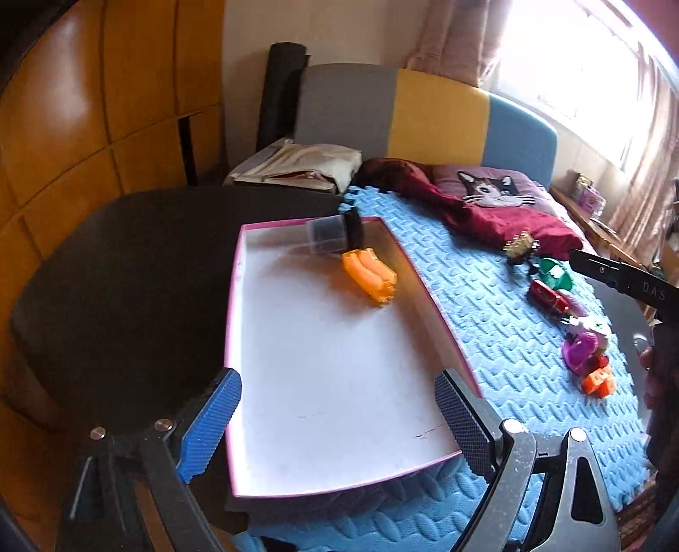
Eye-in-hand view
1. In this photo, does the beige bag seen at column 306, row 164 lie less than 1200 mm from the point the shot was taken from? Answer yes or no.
yes
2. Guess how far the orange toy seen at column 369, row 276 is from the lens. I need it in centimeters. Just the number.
26.7
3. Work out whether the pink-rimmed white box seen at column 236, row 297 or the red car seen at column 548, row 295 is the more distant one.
red car
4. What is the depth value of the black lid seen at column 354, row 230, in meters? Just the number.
0.296
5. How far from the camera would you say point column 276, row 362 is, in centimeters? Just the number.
21.7
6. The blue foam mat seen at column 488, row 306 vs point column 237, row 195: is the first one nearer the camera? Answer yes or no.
yes
